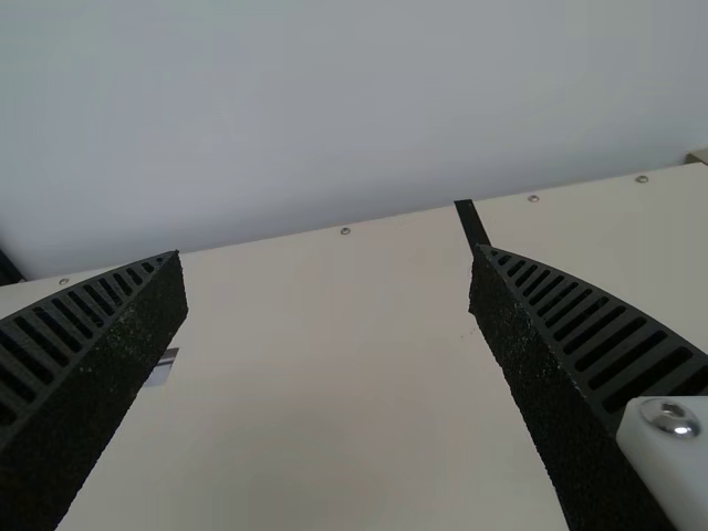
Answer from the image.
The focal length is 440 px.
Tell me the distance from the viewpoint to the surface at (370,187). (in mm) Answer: 641 millimeters
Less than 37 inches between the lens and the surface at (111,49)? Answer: yes
